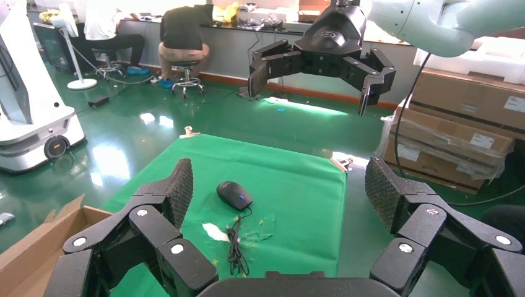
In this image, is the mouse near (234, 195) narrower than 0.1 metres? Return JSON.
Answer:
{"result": true}
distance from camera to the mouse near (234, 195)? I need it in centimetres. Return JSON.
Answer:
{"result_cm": 67.9}
